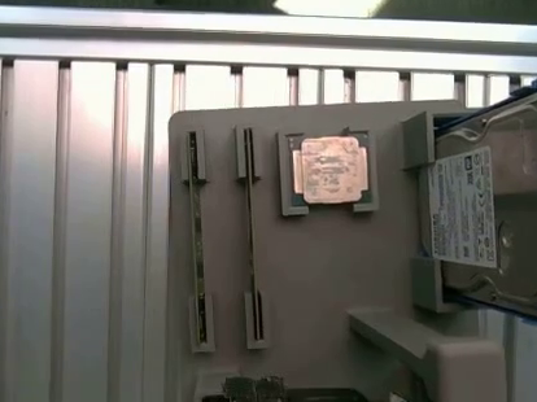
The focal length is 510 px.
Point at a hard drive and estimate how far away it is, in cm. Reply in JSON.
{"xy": [518, 235], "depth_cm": 23.5}
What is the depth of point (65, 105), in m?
0.36
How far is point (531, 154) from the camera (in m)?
0.22
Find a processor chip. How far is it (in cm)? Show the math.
Location: (331, 164)
Opposite edges: (293, 169), (366, 169)
Size in the image = 366 - 293 = 73 px
True size ≈ 4.8 cm
Depth = focal length * true size / size in the image = 510 * 4.8 / 73 = 33.5 cm
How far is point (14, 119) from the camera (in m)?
0.36
